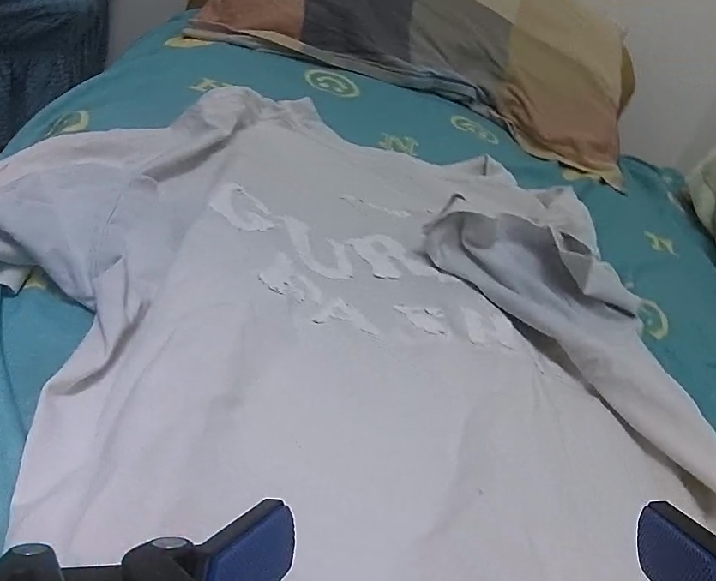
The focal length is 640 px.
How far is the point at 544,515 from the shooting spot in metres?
0.270

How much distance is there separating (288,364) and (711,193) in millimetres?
807

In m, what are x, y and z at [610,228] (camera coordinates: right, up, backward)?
(0.301, 0.079, -0.729)

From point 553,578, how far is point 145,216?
297 millimetres

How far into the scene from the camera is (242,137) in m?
0.513

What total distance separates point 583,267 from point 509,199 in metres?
0.174

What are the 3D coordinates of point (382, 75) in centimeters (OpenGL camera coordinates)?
(2.7, 30.9, -89.1)

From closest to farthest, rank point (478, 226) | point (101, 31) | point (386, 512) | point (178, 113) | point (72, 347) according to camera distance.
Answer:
point (386, 512) < point (72, 347) < point (478, 226) < point (178, 113) < point (101, 31)

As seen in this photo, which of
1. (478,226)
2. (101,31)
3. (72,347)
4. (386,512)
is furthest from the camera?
(101,31)

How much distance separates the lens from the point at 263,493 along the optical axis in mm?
237

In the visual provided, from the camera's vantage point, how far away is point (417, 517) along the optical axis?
25.2cm

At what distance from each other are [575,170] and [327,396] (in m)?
0.759

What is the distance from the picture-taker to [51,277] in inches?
12.63

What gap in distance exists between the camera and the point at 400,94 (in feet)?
2.843

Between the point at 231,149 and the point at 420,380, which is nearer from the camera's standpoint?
the point at 420,380

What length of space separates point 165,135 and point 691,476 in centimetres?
45.4

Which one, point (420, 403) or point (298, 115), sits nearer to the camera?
point (420, 403)

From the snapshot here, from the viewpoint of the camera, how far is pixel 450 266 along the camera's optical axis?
1.456ft

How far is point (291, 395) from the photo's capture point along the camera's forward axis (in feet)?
0.947

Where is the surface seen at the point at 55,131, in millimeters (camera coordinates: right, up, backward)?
(-260, 137, -492)

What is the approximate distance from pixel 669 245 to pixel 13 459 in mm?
761

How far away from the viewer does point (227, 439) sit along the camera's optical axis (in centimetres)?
25.3

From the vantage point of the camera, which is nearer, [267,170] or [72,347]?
[72,347]
